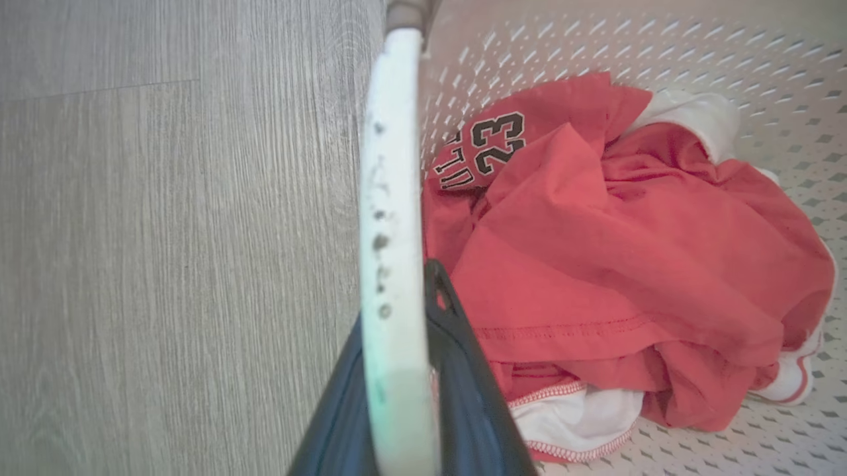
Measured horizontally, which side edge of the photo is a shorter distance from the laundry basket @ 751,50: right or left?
right
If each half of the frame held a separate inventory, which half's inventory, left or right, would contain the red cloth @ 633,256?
right
